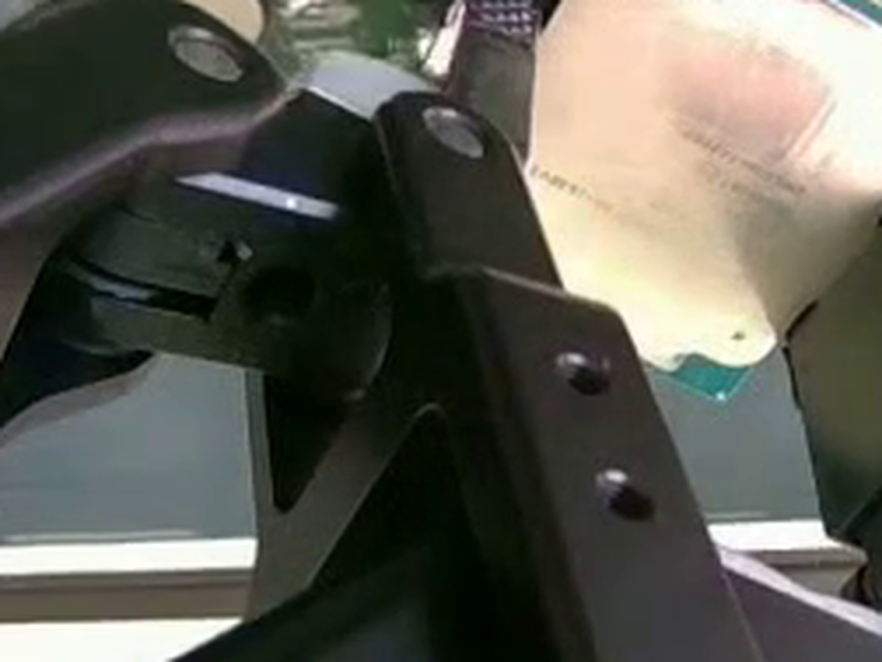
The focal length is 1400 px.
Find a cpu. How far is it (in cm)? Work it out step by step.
Pixel: (750, 103)
Opposite edges: (533, 46), (865, 240)
Size in the image = √((865 − 533)² + (240 − 46)²) = 385 px
Real size ≈ 4.2 cm
Distance from the camera = focal length × real size / size in the image = 1400 × 4.2 / 385 = 15.3 cm
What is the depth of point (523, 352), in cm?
8.5
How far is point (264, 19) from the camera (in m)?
0.344
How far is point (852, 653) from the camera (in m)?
0.086
